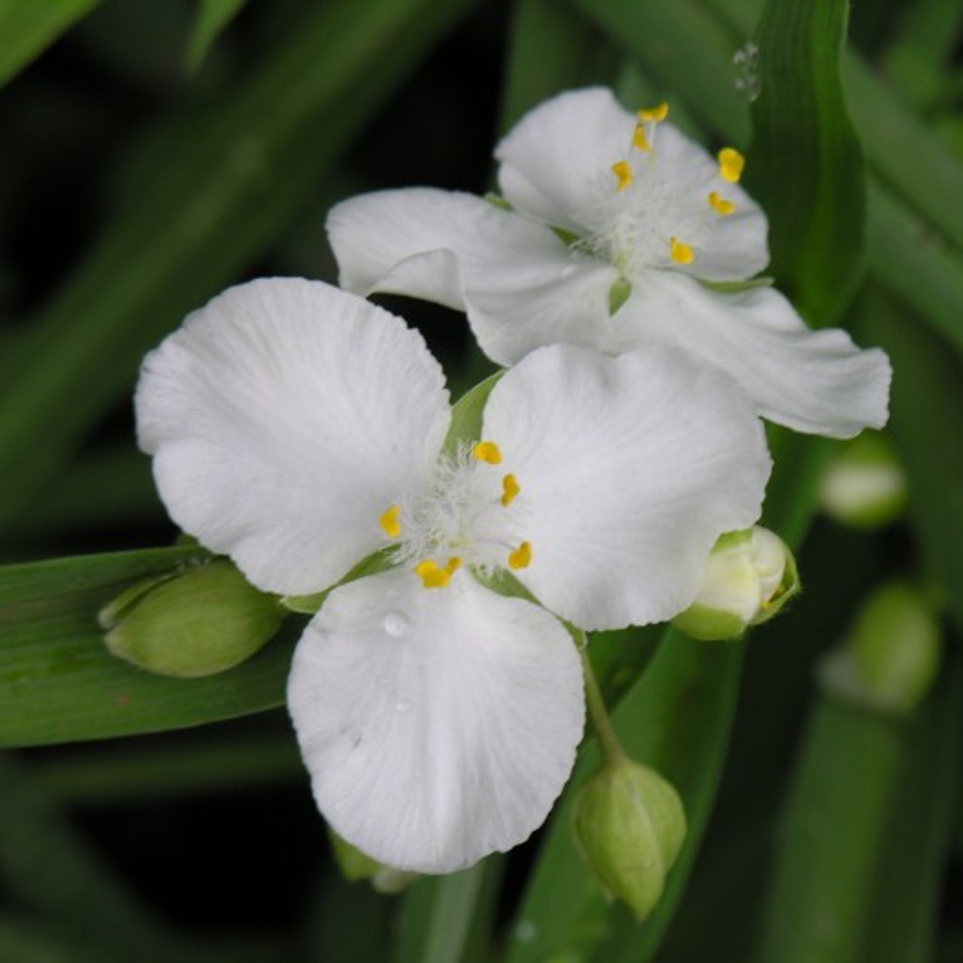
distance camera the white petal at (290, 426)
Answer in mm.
~160 millimetres
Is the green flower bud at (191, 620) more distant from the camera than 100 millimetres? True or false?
true
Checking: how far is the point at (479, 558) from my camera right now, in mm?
~164 millimetres
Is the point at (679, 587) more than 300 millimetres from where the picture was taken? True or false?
false
